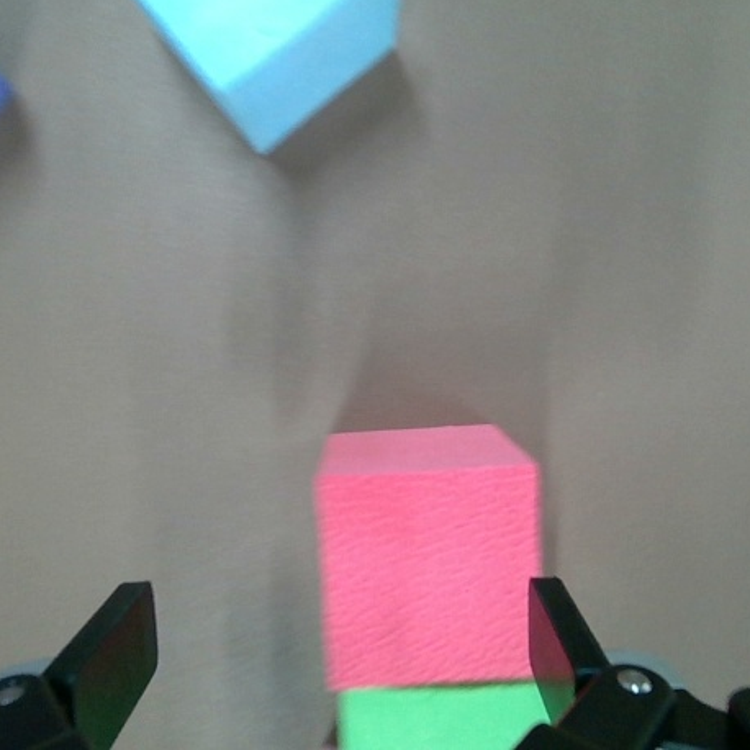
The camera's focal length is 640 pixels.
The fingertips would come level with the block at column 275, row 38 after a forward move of 0.7 in.
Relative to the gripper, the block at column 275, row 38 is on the left.
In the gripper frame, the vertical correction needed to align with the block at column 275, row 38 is 5.6 in up.
